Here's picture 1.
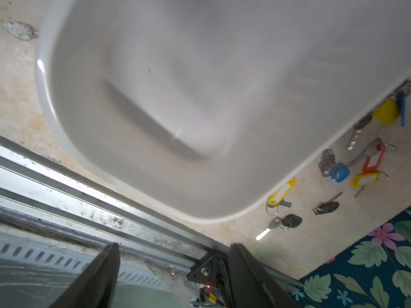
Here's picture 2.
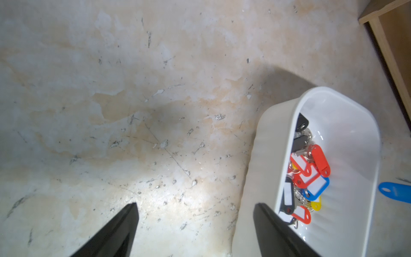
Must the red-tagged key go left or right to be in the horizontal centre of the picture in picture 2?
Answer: Left
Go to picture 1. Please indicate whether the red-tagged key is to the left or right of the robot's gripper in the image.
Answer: Right
